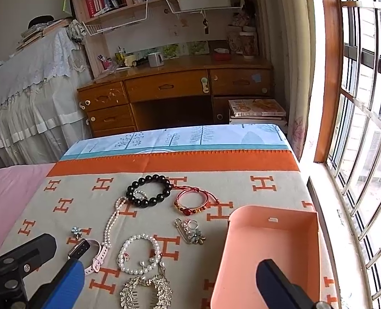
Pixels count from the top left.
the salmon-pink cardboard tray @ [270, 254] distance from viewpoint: 0.9 feet
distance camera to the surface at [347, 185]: 2.4 feet
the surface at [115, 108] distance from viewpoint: 4.4 feet
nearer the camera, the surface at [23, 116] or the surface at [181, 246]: the surface at [181, 246]
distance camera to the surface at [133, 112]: 4.4 feet
